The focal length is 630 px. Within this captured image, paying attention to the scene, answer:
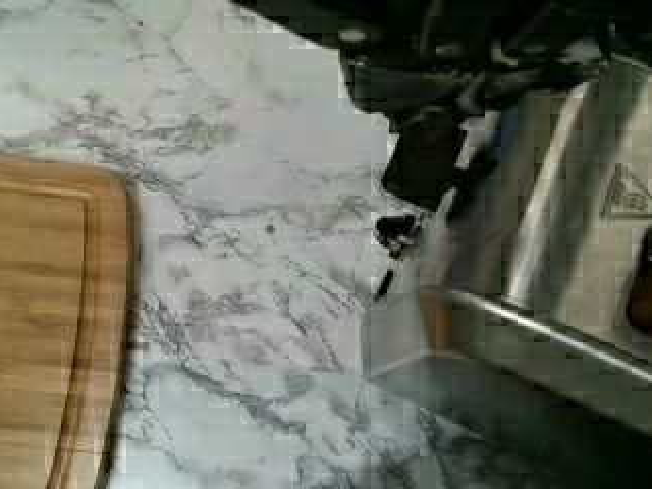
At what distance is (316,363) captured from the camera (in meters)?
0.390

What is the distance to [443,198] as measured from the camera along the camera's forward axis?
266 mm

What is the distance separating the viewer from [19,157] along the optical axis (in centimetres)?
38.6

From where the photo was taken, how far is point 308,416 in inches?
14.99

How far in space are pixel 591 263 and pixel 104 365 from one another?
0.267 meters

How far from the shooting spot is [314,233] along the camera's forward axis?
411 mm

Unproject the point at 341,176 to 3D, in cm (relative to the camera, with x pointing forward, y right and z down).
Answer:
(42.3, 1.0, -4.6)

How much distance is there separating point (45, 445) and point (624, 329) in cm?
29.8

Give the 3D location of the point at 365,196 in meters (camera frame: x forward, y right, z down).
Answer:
(0.421, 0.027, -0.032)

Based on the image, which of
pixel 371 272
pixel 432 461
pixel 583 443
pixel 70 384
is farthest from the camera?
pixel 371 272

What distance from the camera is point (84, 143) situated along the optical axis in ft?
1.349

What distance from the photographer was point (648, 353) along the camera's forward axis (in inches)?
8.54

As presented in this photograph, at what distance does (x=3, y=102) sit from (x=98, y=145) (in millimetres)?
71

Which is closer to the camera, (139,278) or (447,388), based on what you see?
(447,388)

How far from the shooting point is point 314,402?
1.258 ft

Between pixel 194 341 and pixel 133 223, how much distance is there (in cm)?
8.5

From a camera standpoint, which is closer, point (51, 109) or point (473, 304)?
point (473, 304)

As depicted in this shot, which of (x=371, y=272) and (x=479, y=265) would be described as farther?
(x=371, y=272)

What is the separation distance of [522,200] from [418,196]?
1.76 inches

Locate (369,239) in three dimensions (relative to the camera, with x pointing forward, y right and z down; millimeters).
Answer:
(413, 29, -3)

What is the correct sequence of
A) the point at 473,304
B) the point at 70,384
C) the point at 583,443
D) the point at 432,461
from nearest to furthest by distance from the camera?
the point at 473,304 → the point at 583,443 → the point at 70,384 → the point at 432,461

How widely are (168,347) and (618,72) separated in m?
0.282

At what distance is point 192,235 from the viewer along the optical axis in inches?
15.86
